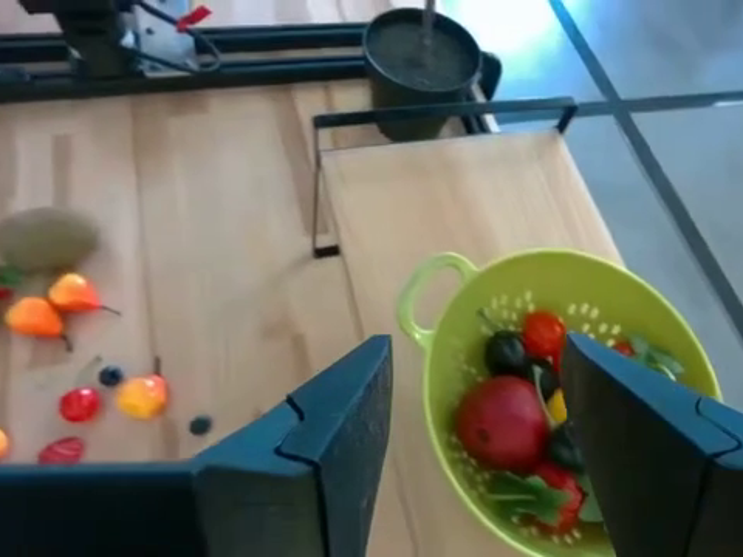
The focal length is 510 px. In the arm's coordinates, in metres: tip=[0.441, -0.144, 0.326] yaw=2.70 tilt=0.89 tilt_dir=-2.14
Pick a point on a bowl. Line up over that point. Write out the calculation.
Bowl: at (458, 353)
Where the gripper would land: (386, 512)
Error right in the picture ≈ 0.025 m
Error up in the picture ≈ 0.067 m
Picture right, in the arm's axes = (cos(yaw), sin(yaw)) = (cos(2.70), sin(2.70)) = (-0.904, 0.427)
Picture up, in the arm's axes = (-sin(yaw), cos(yaw)) = (-0.427, -0.904)
Move = error right · picture right + error up · picture up = 0.025 · (-0.904, 0.427) + 0.067 · (-0.427, -0.904) = (-0.051, -0.050) m
Target = tip + move = (0.441, -0.144) + (-0.051, -0.050) = (0.390, -0.194) m
Length of the move = √((-0.051)² + (-0.050)²) = 0.071 m
Lined up before moving (within 0.02 m)? 0.071 ≥ 0.02, so no
